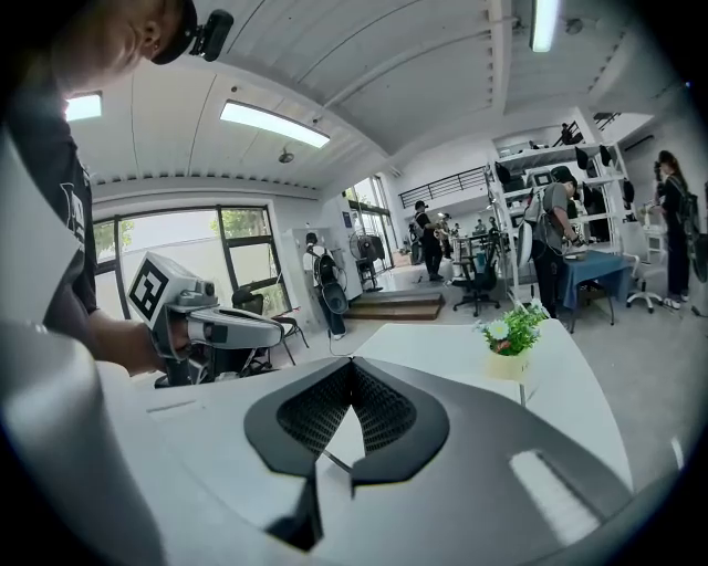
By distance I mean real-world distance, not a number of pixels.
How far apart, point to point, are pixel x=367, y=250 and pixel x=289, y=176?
About 2.50 metres.
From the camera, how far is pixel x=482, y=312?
About 1.90 metres.
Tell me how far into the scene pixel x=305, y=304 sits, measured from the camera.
About 2.86 metres.
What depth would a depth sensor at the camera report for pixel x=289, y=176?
About 2.74 metres.
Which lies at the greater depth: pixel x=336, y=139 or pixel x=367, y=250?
Pixel x=367, y=250.
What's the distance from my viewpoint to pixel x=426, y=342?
About 0.54 metres.
